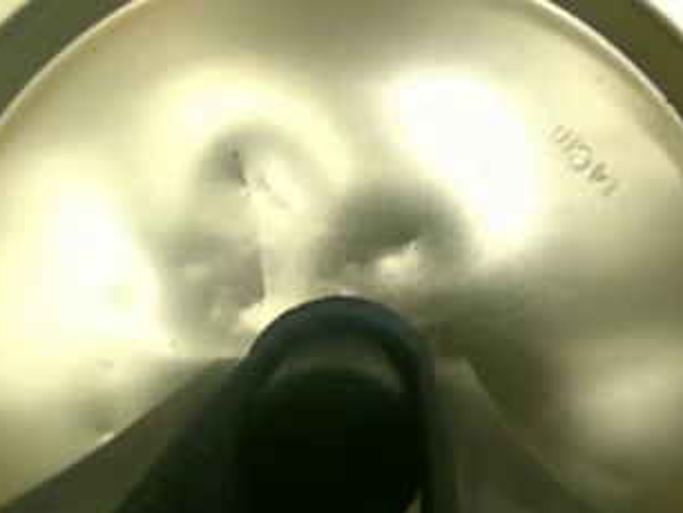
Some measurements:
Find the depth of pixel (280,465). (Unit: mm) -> 116 mm
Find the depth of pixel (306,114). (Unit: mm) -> 160 mm
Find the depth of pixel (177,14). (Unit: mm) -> 162 mm
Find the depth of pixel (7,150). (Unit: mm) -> 166 mm
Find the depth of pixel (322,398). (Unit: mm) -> 112 mm
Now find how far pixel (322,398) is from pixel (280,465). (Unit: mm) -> 11 mm
